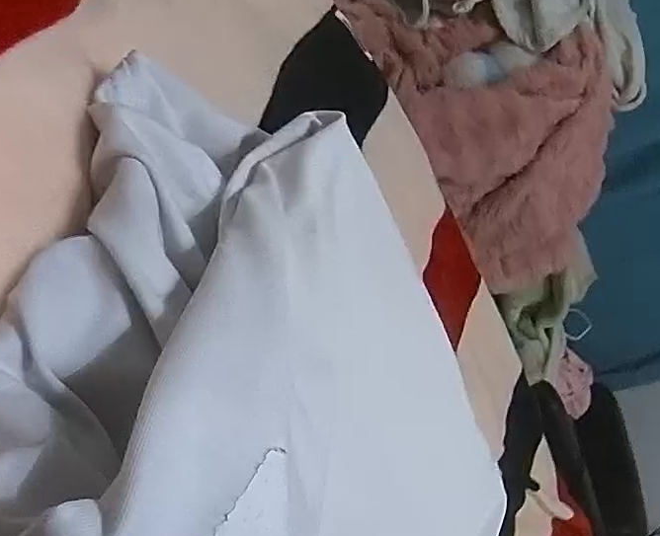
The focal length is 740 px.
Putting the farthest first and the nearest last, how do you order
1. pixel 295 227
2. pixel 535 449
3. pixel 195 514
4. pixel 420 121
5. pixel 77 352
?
pixel 420 121 > pixel 535 449 > pixel 295 227 > pixel 77 352 > pixel 195 514

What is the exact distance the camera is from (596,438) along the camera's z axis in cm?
193.3

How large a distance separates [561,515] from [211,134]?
0.710 metres

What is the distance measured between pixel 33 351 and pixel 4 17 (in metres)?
0.107

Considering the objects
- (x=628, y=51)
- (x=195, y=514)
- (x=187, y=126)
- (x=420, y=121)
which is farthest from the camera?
(x=628, y=51)

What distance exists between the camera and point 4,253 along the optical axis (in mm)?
155

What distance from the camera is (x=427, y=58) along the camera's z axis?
1.183 meters

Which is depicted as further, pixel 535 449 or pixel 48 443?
pixel 535 449

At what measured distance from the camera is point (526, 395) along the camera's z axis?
0.763 meters

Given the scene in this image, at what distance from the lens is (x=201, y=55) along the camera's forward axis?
1.061ft

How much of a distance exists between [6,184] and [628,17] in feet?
4.683

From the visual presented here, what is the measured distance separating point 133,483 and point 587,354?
86.08 inches

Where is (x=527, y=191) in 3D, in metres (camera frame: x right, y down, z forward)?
(0.334, -0.138, 1.218)

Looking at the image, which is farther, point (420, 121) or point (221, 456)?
point (420, 121)

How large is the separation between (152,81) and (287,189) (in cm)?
6.2

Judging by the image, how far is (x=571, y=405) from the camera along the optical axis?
1.693 meters

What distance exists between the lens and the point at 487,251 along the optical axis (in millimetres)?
1284

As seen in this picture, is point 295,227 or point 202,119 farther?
point 202,119

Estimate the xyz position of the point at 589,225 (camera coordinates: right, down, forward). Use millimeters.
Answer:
(688, -134, 1875)

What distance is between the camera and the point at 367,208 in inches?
9.41

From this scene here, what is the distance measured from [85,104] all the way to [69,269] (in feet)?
0.234

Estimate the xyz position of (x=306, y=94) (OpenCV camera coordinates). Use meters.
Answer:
(-0.012, -0.113, 0.473)

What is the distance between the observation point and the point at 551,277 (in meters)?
1.457
